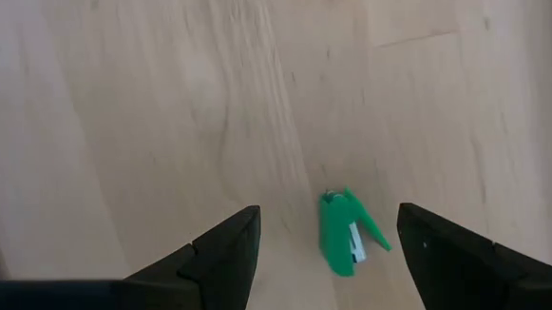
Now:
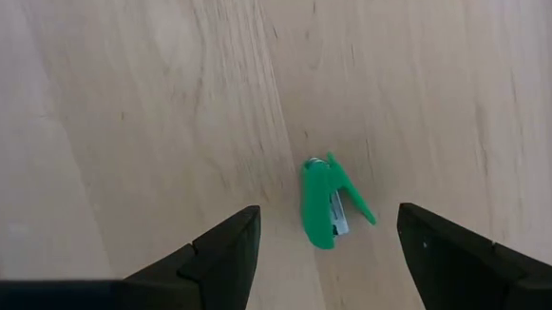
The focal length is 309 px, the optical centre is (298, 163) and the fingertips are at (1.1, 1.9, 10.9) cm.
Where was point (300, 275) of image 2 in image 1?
[320, 302]
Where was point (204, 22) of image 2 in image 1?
[229, 70]
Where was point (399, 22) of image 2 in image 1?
[404, 65]
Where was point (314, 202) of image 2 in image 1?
[333, 233]
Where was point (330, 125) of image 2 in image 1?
[344, 161]
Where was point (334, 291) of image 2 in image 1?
out of view
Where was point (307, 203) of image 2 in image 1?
[329, 235]
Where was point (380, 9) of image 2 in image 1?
[387, 55]
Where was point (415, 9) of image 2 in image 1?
[418, 54]
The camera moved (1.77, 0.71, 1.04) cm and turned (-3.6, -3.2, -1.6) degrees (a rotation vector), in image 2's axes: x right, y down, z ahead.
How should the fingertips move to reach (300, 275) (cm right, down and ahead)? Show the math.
Same point in image 1: (320, 302)
Lens distortion: small
Corrected for the turn = (320, 302) rotated by (3.6, 3.2, 1.6) degrees = (333, 281)
Disparity in x = 333 − 300 = 33 px
Pixels from centre = 333 − 298 = 35 px
Depth = (focal length × move right − pixels from centre × move ahead) / disparity = (309 × 1.77 − 35 × 1.04) / 33 = (546.93 − 36.4) / 33 = 510.53 / 33 = 15.5 cm
Right of the camera = (x − centre x) × depth / focal length = (300 − 298) × 15.5 / 309 = 0.1 cm
Down from the camera = (y − centre y) × depth / focal length = (275 − 163) × 15.5 / 309 = 5.6 cm
From the fingertips = (right, down, depth) − fingertips = (0.1, 5.6, 15.5) − (1.1, 1.9, 10.9) = (-1.0, 3.7, 4.6) cm
Between the fingers? no
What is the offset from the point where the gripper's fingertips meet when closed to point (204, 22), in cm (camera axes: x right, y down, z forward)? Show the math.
Same point in image 1: (229, 70)
Lens distortion: small
Corrected for the turn = (229, 70) rotated by (3.6, 3.2, 1.6) degrees = (249, 48)
Disparity in x = 249 − 204 = 45 px
Pixels from centre = 249 − 298 = -49 px
Depth = (focal length × move right − pixels from centre × move ahead) / disparity = (309 × 1.77 − (-49) × 1.04) / 45 = (546.93 − (-50.96)) / 45 = 597.89 / 45 = 13.3 cm
Right of the camera = (x − centre x) × depth / focal length = (204 − 298) × 13.3 / 309 = -4.0 cm
Down from the camera = (y − centre y) × depth / focal length = (22 − 163) × 13.3 / 309 = -6.1 cm
From the fingertips = (right, down, depth) − fingertips = (-4.0, -6.1, 13.3) − (1.1, 1.9, 10.9) = (-5.1, -8.0, 2.4) cm
Between the fingers? no
